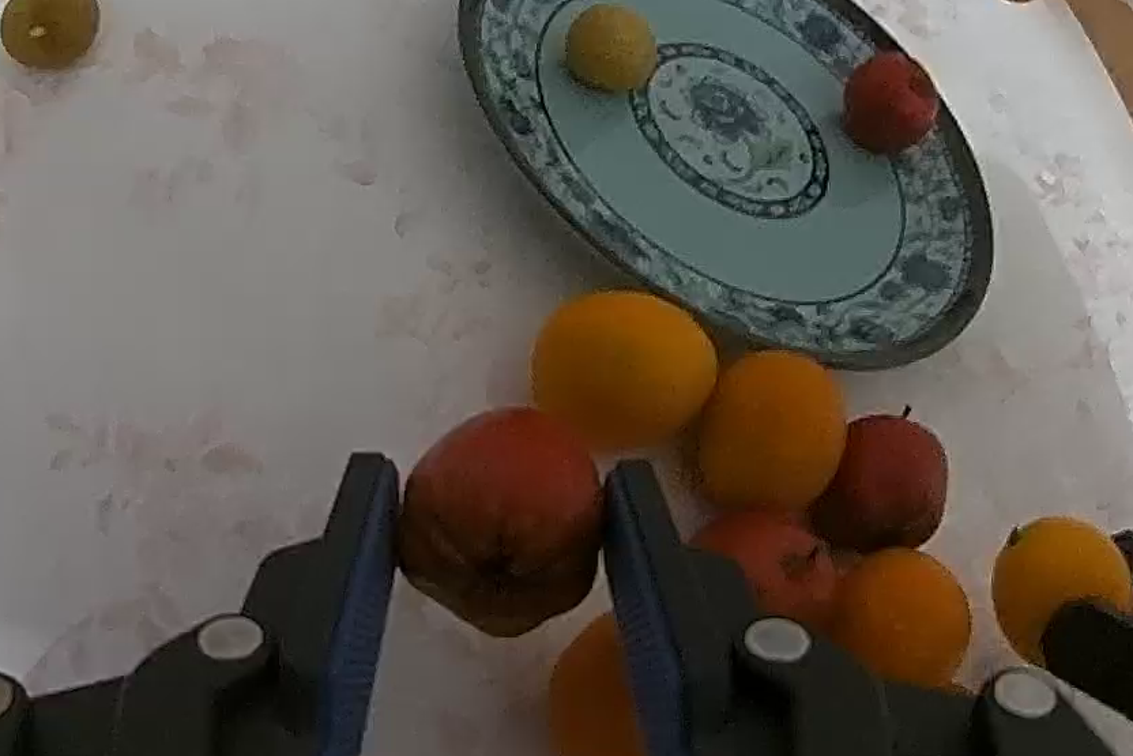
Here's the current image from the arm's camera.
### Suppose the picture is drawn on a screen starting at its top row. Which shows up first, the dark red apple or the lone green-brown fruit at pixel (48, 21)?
The lone green-brown fruit

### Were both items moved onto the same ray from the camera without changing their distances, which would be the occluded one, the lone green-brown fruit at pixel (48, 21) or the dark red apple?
The lone green-brown fruit

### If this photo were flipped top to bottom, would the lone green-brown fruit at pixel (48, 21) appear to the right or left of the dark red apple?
Left

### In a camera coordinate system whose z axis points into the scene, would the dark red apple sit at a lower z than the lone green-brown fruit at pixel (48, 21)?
Yes

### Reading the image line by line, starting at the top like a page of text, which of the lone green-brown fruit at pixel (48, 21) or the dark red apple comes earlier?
The lone green-brown fruit

